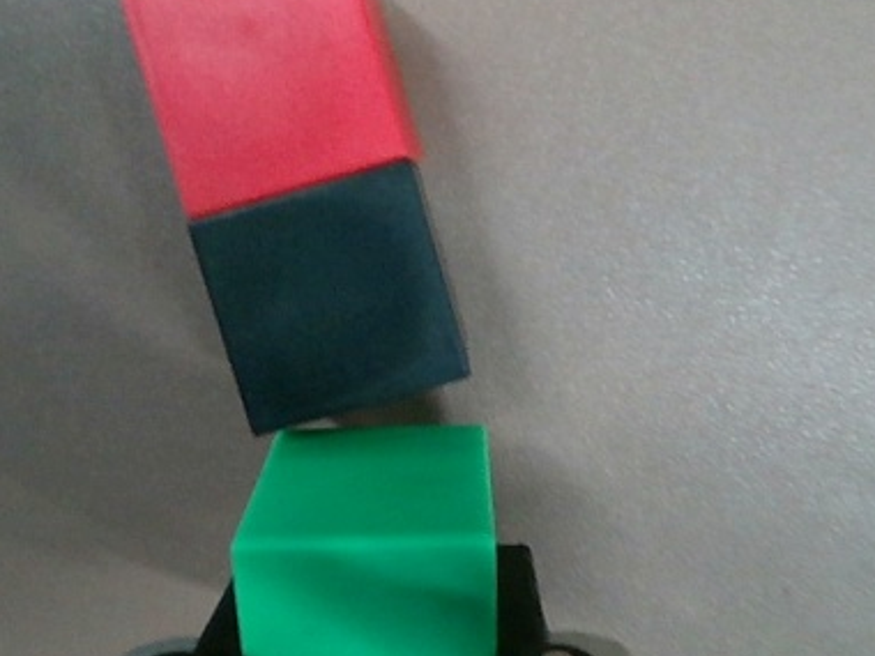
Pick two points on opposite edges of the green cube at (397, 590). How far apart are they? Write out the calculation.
Actual size ≈ 3.5 cm
Opposite edges: (236, 593), (496, 589)
Apparent size = √((496 - 236)² + (593 - 589)²) = 260 px
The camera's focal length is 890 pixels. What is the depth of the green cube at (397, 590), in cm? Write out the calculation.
Distance from the camera = focal length · actual size / apparent size = 890 · 3.5 / 260 = 12.0 cm
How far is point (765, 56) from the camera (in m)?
0.165
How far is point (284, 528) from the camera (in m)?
0.122
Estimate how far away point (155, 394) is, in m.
0.173
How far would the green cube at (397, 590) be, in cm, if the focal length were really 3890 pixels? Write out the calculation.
Distance from the camera = focal length · actual size / apparent size = 3890 · 3.5 / 260 = 52.4 cm
